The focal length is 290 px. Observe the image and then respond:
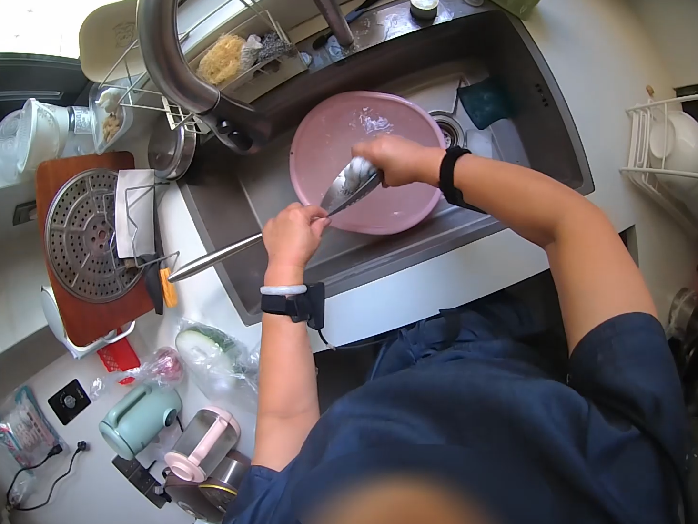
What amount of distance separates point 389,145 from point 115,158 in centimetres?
52.9

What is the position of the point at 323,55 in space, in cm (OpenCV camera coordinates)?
(-4.3, -35.6, 41.4)

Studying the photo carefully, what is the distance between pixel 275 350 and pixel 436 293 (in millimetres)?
279

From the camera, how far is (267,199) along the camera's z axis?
28.06 inches

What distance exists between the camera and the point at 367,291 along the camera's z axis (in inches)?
19.84

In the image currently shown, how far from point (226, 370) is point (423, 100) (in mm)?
721

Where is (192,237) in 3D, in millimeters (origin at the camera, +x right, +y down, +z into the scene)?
(-327, -51, 550)

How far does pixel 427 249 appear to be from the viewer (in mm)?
488

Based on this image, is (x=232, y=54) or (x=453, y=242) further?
(x=453, y=242)

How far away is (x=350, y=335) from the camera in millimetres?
529

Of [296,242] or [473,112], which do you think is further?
[473,112]

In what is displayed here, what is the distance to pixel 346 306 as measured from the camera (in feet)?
1.698

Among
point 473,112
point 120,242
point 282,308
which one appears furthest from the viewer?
point 473,112

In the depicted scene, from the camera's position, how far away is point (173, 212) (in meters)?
0.543

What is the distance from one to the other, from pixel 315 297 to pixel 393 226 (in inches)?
9.30

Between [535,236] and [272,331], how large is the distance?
340 mm

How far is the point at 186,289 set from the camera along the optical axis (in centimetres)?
59.3

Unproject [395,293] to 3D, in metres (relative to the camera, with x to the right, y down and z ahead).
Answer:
(0.079, 0.053, 0.495)

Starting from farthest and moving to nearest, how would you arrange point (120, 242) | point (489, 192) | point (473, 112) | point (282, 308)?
point (473, 112) > point (120, 242) > point (282, 308) > point (489, 192)

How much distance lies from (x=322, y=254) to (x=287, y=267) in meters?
0.286

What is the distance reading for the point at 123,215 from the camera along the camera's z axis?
44.5 cm

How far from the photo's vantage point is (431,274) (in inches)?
18.82
